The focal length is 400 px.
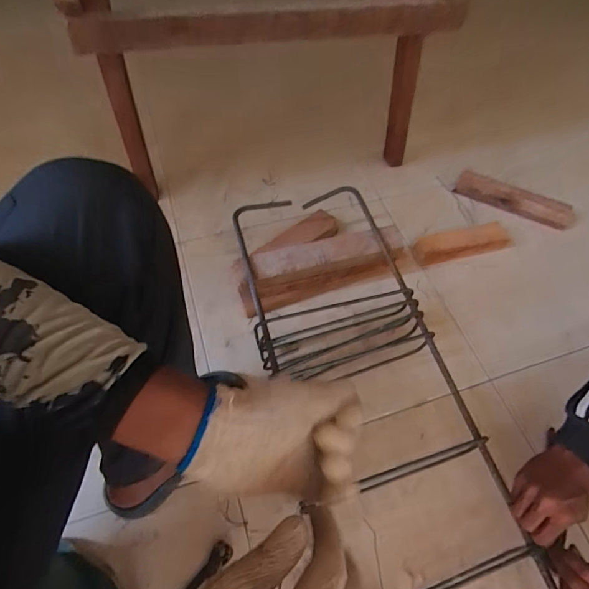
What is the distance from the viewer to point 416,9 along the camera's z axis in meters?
0.807

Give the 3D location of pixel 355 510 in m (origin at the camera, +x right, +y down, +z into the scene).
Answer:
(0.096, 0.336, 0.622)

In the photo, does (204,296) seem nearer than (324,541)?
No

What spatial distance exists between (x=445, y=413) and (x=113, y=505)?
1.872 ft

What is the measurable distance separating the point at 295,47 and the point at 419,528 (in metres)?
0.872

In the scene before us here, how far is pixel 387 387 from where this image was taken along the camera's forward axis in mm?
742

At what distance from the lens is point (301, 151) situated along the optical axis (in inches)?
44.86

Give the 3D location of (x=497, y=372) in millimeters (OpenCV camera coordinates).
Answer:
(401, 153, 784)

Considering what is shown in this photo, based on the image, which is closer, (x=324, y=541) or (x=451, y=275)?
(x=324, y=541)

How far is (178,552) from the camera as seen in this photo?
22.85 inches

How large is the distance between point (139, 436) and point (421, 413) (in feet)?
1.879

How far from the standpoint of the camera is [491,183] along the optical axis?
3.400ft

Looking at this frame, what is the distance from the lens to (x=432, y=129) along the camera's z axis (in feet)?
3.764

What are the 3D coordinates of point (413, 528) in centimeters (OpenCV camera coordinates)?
(18.6, 36.6, 62.3)

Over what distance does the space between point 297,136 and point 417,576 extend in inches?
38.99

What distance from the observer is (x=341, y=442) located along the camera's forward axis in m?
0.326

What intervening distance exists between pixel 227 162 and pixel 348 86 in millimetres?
407

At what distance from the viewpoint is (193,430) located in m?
0.281

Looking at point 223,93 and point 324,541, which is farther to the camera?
point 223,93

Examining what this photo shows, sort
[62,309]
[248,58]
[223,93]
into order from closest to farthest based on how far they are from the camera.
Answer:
[62,309] < [248,58] < [223,93]

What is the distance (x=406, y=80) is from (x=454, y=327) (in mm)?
589

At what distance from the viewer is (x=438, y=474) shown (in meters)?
0.676

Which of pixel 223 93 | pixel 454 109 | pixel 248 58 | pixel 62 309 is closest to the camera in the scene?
pixel 62 309
